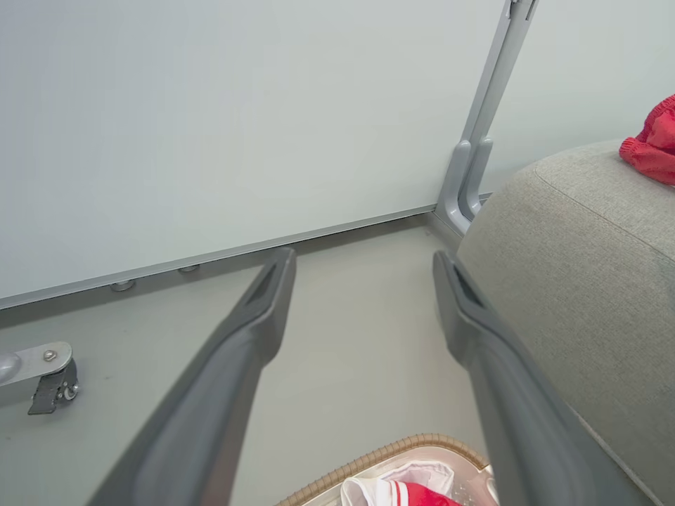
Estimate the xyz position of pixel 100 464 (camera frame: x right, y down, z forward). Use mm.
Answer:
(-291, 261, 423)

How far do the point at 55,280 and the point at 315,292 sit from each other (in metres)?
0.402

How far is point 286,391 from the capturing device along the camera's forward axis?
512 mm

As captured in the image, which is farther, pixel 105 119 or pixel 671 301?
pixel 105 119

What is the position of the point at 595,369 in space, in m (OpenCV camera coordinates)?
(0.288, 0.130, 0.363)

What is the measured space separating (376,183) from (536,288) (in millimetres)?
353

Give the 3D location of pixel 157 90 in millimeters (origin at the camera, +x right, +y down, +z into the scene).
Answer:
(-215, -194, 403)

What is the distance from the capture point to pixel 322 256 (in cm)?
73.1

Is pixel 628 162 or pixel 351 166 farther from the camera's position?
pixel 351 166

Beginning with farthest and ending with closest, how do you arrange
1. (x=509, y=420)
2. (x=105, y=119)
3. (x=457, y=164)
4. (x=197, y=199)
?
(x=457, y=164) → (x=197, y=199) → (x=105, y=119) → (x=509, y=420)

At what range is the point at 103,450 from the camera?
436mm

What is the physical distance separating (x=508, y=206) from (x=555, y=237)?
78 mm

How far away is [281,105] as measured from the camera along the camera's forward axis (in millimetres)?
482

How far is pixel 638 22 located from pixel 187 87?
0.951 meters

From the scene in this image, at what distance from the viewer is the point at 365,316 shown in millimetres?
624

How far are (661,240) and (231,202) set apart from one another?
0.552m

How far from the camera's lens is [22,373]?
424 mm

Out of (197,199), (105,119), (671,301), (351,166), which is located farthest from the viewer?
(351,166)

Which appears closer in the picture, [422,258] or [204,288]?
[204,288]

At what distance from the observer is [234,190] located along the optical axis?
1.767ft

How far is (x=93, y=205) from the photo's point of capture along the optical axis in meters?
0.458

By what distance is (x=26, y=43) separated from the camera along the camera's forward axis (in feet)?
1.064

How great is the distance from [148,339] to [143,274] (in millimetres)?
104
